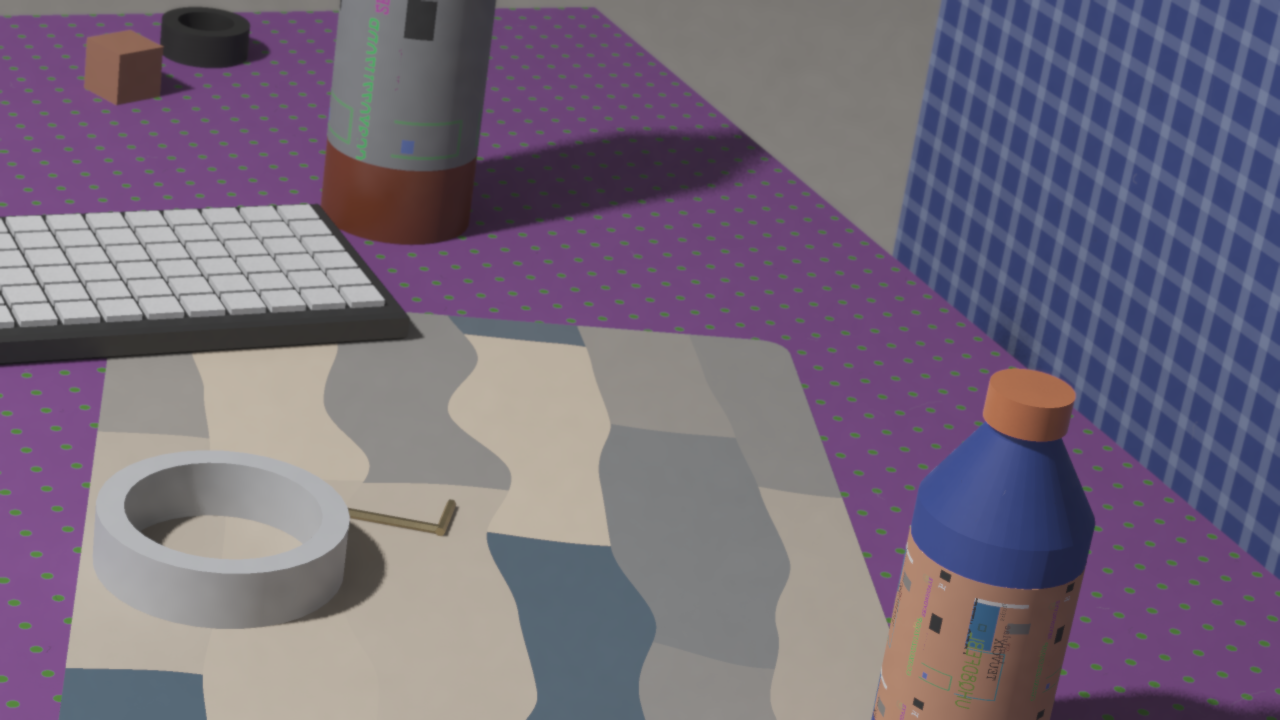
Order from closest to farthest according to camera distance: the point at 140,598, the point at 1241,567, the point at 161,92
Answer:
1. the point at 140,598
2. the point at 1241,567
3. the point at 161,92

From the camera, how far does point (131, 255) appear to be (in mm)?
1299

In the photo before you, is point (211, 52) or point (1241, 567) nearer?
point (1241, 567)

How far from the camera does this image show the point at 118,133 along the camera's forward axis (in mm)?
1477

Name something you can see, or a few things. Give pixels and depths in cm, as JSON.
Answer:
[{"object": "block", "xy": [123, 67], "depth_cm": 150.5}]

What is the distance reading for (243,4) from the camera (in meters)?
3.647

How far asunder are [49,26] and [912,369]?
571 millimetres

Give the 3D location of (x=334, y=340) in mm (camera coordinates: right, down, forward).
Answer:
(-139, -9, 1280)

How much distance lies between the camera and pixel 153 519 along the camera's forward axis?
43.74 inches

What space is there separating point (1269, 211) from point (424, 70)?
0.530 metres

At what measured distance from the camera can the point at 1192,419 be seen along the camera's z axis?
1686mm

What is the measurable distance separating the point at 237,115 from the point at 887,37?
8.060ft

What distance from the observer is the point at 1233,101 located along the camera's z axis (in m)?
1.630

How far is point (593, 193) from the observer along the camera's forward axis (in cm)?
149.3

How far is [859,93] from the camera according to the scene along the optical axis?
3.666 meters

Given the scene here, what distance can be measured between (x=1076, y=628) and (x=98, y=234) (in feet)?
1.622

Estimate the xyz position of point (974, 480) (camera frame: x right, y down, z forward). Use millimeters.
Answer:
(116, 42, 972)

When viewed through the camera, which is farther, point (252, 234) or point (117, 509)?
point (252, 234)
